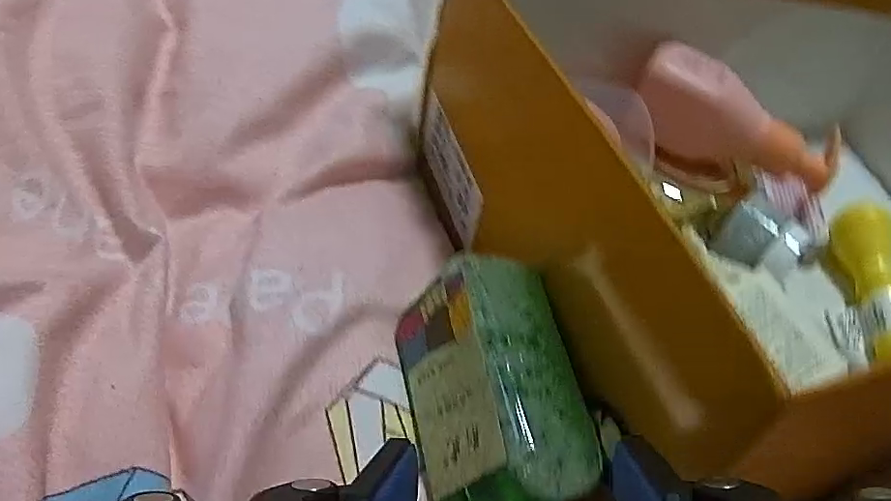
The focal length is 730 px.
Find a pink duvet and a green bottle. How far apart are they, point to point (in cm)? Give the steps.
Pink duvet: at (90, 5), depth ≈ 25.4 cm
Green bottle: at (504, 424), depth ≈ 17.8 cm
Difference across the image ≈ 23.7 cm
Depth difference = 25.4 - 17.8 = 7.6 cm
Total distance = sqrt(difference across the image^2 + depth difference^2) = sqrt(23.7^2 + 7.6^2) = 24.9 cm
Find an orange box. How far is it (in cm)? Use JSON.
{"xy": [525, 179], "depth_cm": 22.9}
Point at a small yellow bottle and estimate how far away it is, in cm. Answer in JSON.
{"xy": [864, 236], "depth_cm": 33.7}
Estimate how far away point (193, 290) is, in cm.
23.3
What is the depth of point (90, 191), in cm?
22.4
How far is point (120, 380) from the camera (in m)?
0.199
